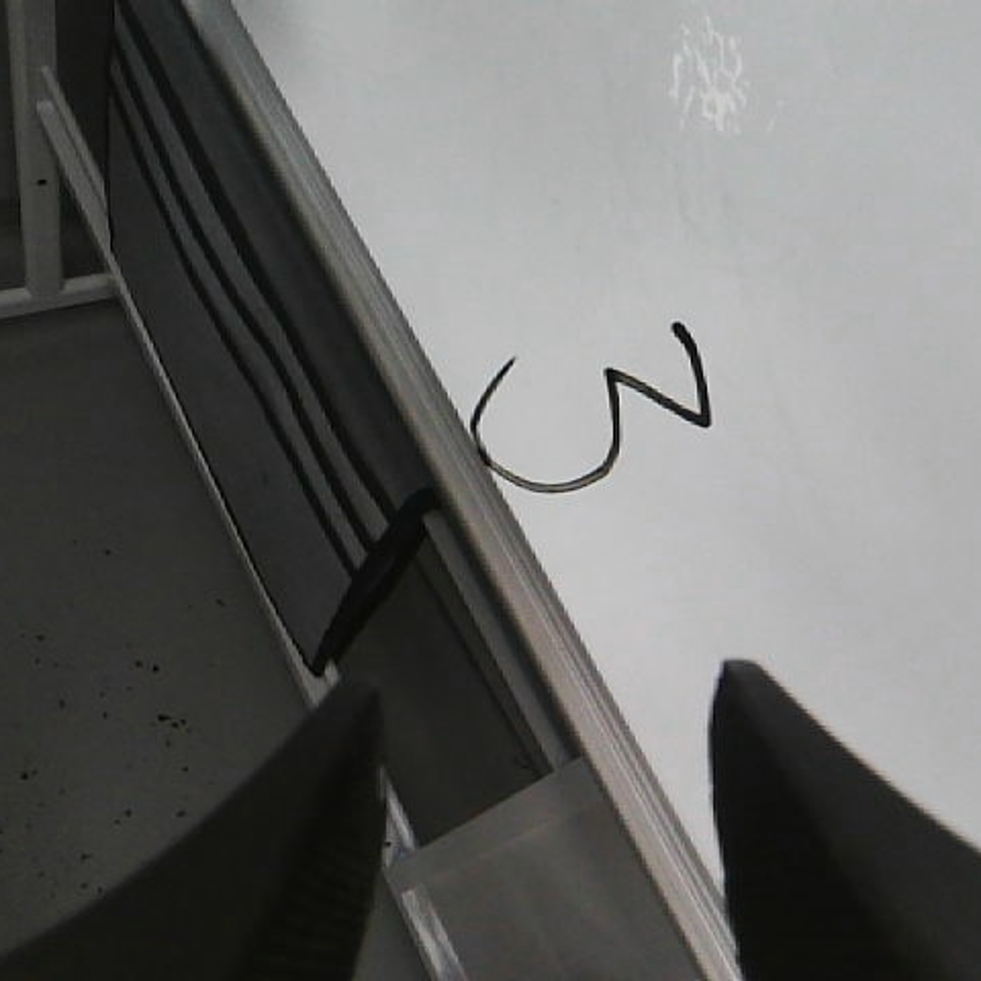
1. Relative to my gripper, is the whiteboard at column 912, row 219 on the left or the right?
Right
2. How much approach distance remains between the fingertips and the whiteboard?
Around 21.5 cm
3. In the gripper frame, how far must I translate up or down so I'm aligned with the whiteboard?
Up: 3.4 cm
